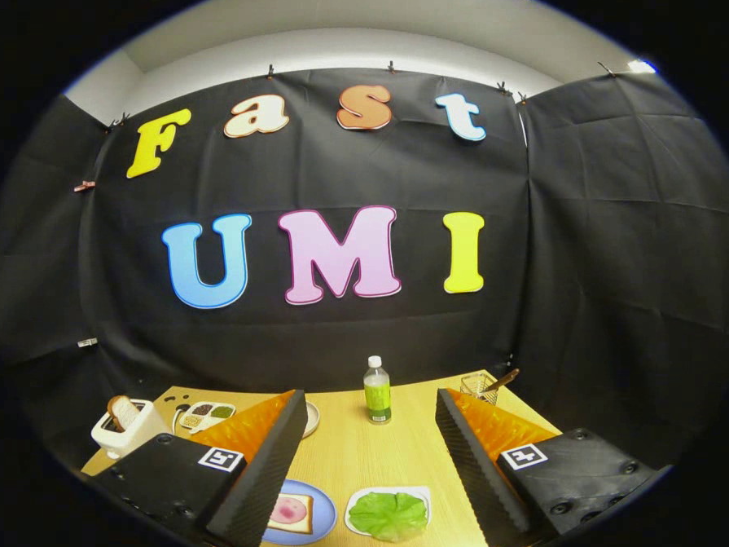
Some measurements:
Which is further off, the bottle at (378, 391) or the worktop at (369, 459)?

That's the bottle.

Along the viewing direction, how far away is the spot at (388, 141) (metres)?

Depth: 0.80 m.

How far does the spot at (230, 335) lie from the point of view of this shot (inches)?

I'd estimate 31 in.

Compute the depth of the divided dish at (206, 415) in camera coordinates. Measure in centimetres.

Estimated at 56 cm.

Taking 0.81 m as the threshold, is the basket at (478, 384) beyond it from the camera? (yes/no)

no

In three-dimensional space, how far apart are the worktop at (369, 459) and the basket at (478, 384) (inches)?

About 14 in apart.

